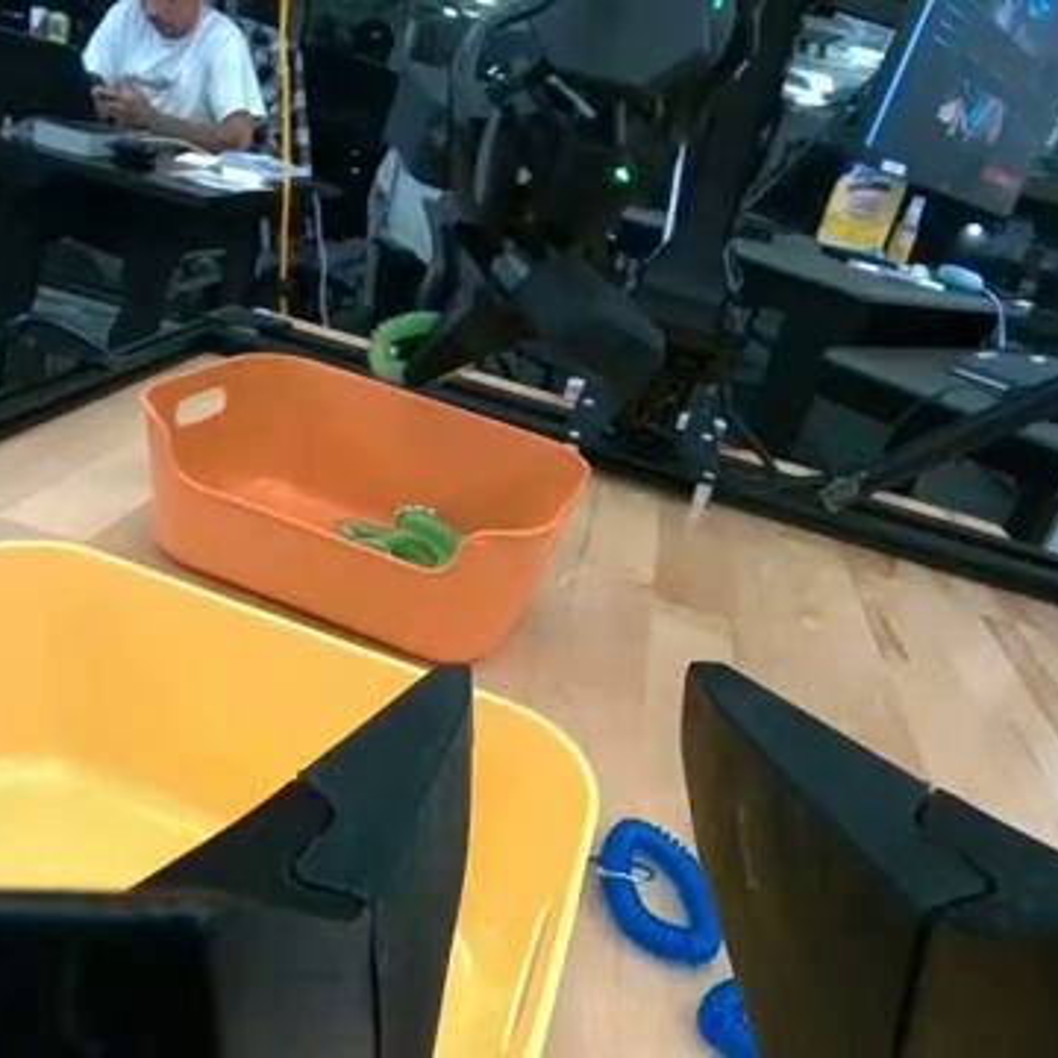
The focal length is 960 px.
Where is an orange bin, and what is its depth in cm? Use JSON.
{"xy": [295, 445], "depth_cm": 57.2}
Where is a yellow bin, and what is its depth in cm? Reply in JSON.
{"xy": [80, 706], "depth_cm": 31.3}
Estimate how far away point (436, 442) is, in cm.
55.0
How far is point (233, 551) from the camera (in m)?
0.449
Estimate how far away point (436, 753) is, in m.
0.079
